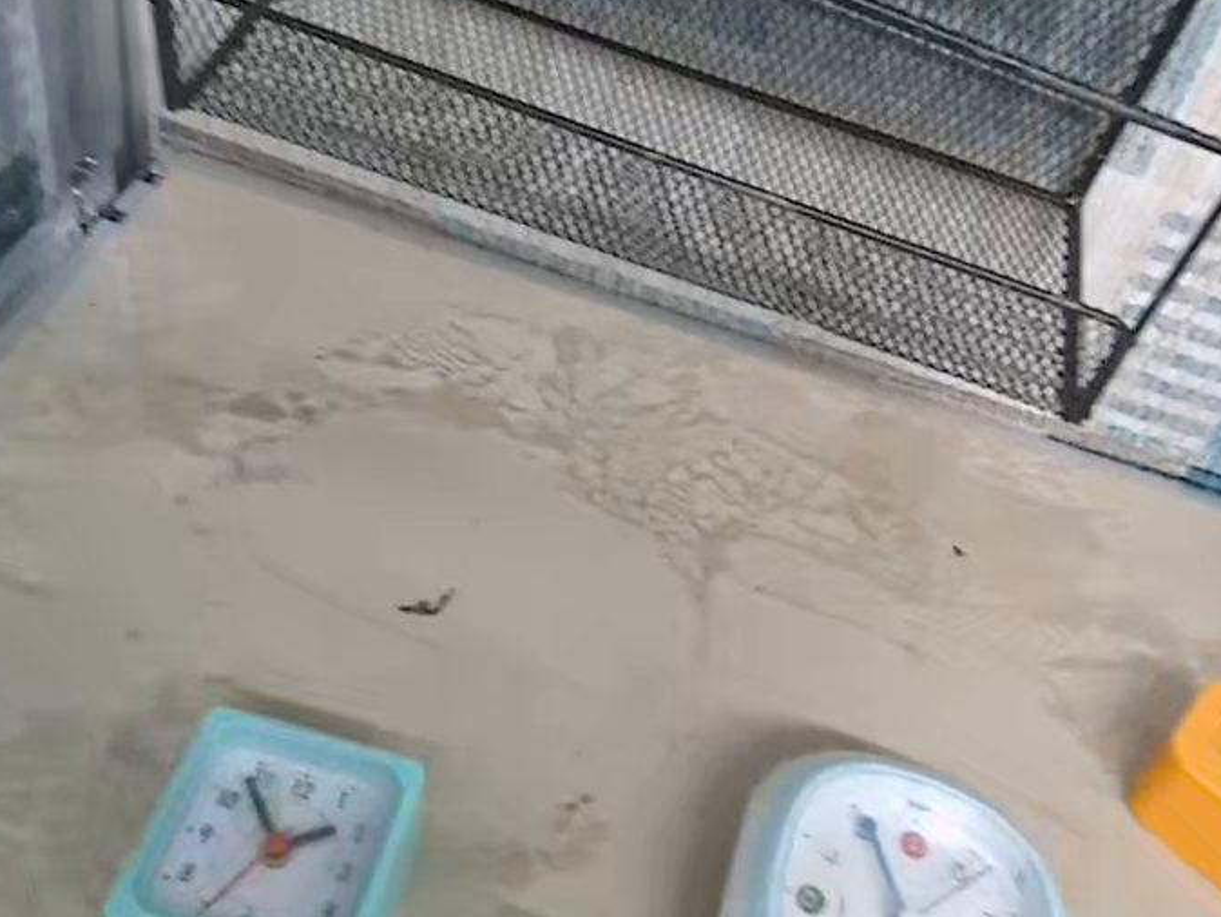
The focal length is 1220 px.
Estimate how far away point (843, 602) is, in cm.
43.8
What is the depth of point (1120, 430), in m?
0.554
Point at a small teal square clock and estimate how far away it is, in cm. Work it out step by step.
Position in the image: (274, 859)
Edge pixels: (146, 836), (393, 907)
Span in the image = √((393 − 146)² + (907 − 836)²) = 257 px
Physical span ≈ 6.0 cm
Depth = focal length × physical span ÷ span in the image = 1220 × 6.0 ÷ 257 = 28.5 cm
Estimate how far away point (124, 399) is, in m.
0.417
